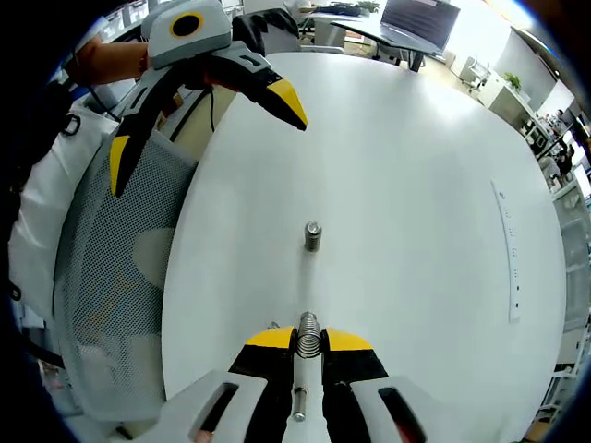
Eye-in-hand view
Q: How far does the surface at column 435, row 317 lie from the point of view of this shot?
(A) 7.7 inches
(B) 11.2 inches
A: (A) 7.7 inches
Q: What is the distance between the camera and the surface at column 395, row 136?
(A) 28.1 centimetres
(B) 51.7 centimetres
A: (A) 28.1 centimetres
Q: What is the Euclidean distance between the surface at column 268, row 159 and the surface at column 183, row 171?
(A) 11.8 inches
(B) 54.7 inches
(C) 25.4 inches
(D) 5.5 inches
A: (D) 5.5 inches
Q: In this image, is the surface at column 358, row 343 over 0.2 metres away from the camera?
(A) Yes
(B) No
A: (B) No
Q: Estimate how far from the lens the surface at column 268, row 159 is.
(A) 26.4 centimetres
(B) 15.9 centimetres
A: (A) 26.4 centimetres
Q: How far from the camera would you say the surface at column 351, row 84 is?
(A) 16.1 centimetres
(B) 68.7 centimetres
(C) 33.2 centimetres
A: (C) 33.2 centimetres
